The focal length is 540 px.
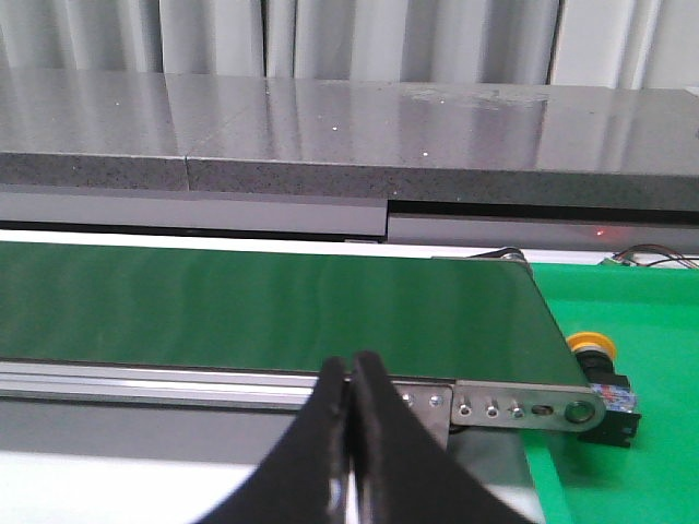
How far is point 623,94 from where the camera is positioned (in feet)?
3.415

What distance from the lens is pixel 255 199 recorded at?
0.617m

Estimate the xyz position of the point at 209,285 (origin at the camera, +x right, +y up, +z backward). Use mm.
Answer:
(-100, -26, -393)

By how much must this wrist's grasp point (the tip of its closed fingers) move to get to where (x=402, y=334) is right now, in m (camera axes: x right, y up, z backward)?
(0.033, -0.022, -0.224)

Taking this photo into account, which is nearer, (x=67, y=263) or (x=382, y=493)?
(x=382, y=493)

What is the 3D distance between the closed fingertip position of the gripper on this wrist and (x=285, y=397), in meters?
0.204

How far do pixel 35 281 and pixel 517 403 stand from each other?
1.111ft

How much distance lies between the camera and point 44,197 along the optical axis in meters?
0.625

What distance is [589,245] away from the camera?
0.621 meters

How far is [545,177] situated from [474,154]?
0.291ft

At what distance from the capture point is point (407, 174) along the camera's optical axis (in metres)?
0.583

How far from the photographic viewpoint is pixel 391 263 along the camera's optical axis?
1.405 ft

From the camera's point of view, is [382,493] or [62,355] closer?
[382,493]

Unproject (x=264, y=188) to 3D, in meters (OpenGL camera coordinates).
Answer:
(-0.091, 0.068, -0.600)

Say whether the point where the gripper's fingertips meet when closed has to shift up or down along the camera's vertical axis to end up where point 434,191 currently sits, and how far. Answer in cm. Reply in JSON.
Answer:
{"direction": "up", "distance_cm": 9.5}

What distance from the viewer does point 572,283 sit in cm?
50.6

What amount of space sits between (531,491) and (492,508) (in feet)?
0.974

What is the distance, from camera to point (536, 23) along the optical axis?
108.4cm

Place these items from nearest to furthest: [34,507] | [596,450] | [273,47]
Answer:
[34,507], [596,450], [273,47]

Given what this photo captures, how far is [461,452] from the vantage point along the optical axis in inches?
13.66

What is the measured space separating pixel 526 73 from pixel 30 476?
3.642 feet

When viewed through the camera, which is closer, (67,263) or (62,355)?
(62,355)

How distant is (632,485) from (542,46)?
0.979 metres

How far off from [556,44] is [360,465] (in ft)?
3.859

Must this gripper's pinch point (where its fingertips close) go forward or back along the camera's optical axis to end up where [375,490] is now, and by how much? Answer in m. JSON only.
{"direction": "back", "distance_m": 0.048}

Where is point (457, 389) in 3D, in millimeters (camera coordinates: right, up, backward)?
(61, -77, -298)

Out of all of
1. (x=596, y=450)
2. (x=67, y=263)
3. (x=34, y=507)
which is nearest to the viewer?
(x=34, y=507)
